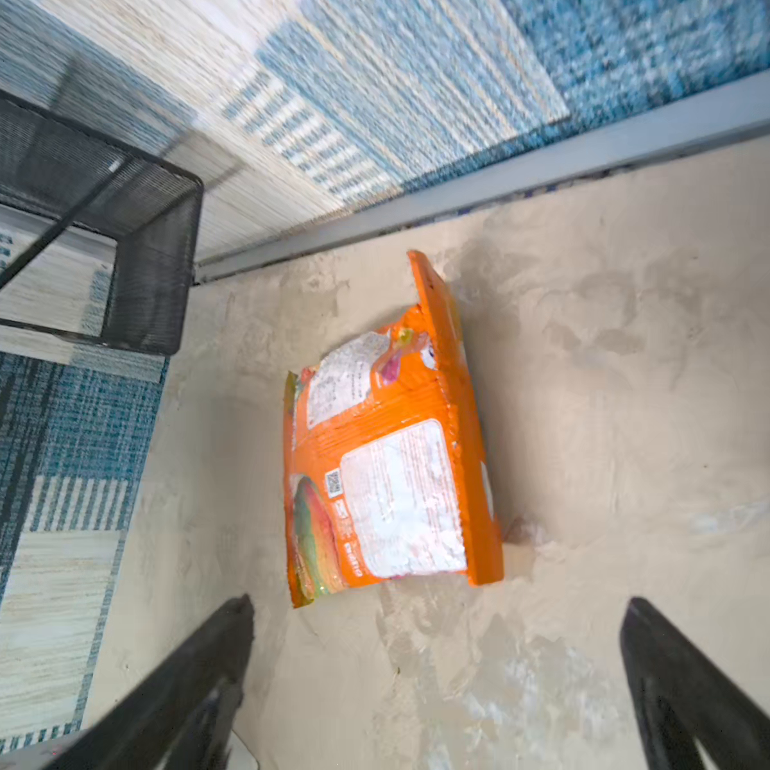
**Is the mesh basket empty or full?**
Looks empty

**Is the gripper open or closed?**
The gripper is open.

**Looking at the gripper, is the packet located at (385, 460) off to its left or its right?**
Hmm, left.

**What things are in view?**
An orange packet, a black mesh basket, blue and beige patterned fabric or rug, a grey strip, a worn beige surface and two dark gripper fingers are in view.

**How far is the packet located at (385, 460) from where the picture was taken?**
Maybe 19.2 cm.

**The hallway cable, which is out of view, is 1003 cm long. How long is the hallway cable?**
The hallway cable is 1003 cm long.

